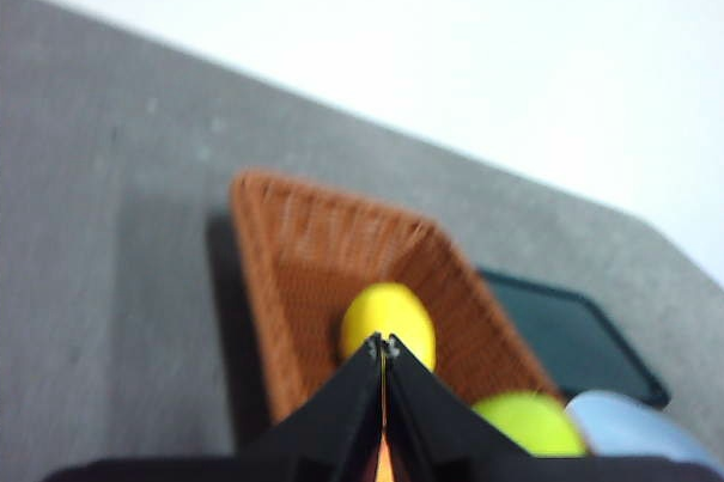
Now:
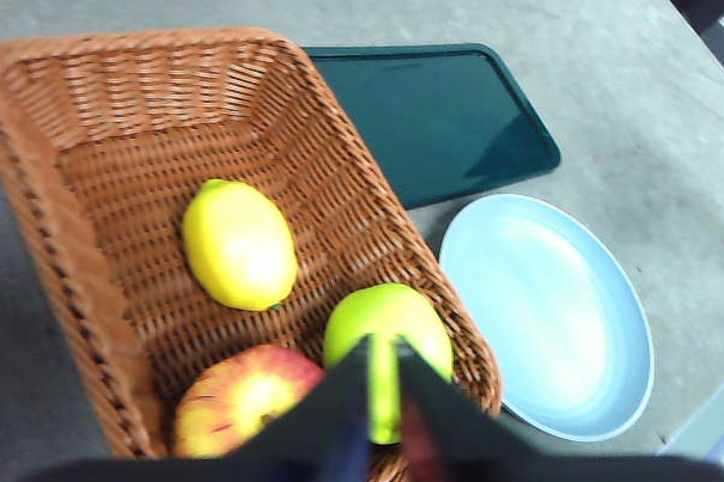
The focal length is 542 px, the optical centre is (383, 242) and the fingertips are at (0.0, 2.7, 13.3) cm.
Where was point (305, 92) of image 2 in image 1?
[445, 262]
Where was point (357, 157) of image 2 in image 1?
[484, 308]
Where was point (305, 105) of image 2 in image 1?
[444, 272]
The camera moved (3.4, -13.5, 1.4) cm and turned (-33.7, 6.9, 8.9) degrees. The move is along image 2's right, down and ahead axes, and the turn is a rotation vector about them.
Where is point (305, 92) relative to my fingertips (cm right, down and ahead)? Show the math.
Match in image 1: (445, 262)
Lens distortion: small
With the camera's turn undone = (445, 262) rotated by (33.7, -6.9, -8.9) degrees = (357, -96)
Disparity in y = -96 − 92 = -188 px
Pixels from centre = -96 − 242 = -338 px
Depth = (focal length × move down − pixels from centre × move ahead) ÷ disparity = (542 × (-13.5) − (-338) × 1.4) ÷ (-188) = (-7317 − (-473.2)) ÷ (-188) = -6843.8 ÷ (-188) = 36.4 cm
Right of the camera = (x − centre x) × depth ÷ focal length = (305 − 383) × 36.4 ÷ 542 = -5.2 cm
Down from the camera = (y − centre y) × depth ÷ focal length = (92 − 242) × 36.4 ÷ 542 = -10.1 cm
Offset = (right, down, depth) − fingertips = (-5.2, -10.1, 36.4) − (0.0, 2.7, 13.3) = (-5.2, -12.8, 23.1) cm
Between the fingers? no
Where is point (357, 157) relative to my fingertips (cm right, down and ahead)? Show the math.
Match in image 1: (484, 308)
Lens distortion: small
With the camera's turn undone = (484, 308) rotated by (33.7, -6.9, -8.9) degrees = (407, -42)
Disparity in y = -42 − 157 = -199 px
Pixels from centre = -42 − 242 = -284 px
Depth = (focal length × move down − pixels from centre × move ahead) ÷ disparity = (542 × (-13.5) − (-284) × 1.4) ÷ (-199) = (-7317 − (-397.6)) ÷ (-199) = -6919.4 ÷ (-199) = 34.8 cm
Right of the camera = (x − centre x) × depth ÷ focal length = (357 − 383) × 34.8 ÷ 542 = -1.7 cm
Down from the camera = (y − centre y) × depth ÷ focal length = (157 − 242) × 34.8 ÷ 542 = -5.5 cm
Offset = (right, down, depth) − fingertips = (-1.7, -5.5, 34.8) − (0.0, 2.7, 13.3) = (-1.7, -8.2, 21.5) cm
Between the fingers? no
